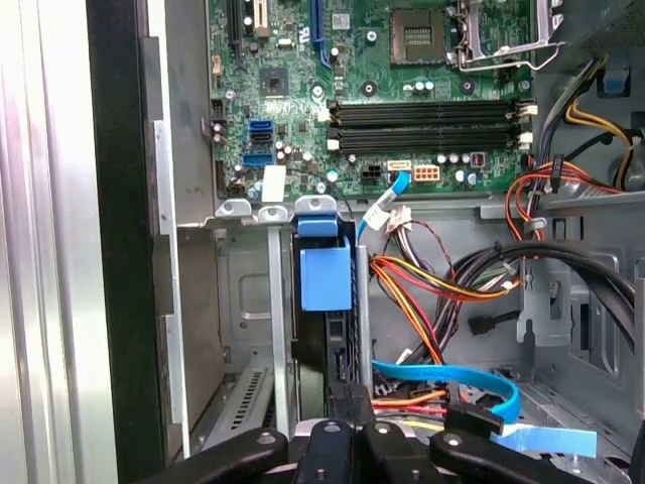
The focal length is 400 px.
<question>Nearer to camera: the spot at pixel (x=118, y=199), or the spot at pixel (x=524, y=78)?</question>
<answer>The spot at pixel (x=118, y=199)</answer>
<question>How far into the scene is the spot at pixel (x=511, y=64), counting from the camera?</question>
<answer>11.3in</answer>
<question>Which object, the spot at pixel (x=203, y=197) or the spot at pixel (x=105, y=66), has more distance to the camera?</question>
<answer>The spot at pixel (x=203, y=197)</answer>
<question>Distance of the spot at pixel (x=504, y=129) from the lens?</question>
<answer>11.7in</answer>
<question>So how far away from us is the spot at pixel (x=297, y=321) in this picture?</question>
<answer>6.8in</answer>
